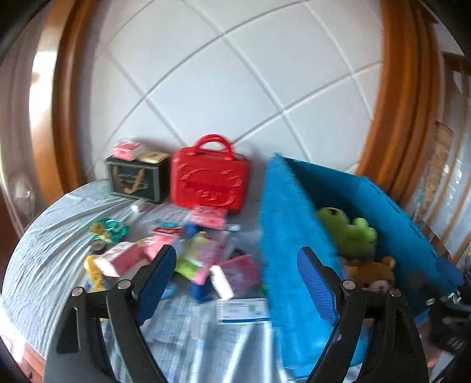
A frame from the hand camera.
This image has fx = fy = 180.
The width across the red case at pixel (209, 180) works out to 29.9 cm.
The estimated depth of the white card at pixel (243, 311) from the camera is 40.5 cm.
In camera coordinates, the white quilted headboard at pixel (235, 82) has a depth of 60.7 cm.
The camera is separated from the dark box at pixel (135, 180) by 66.2 cm.
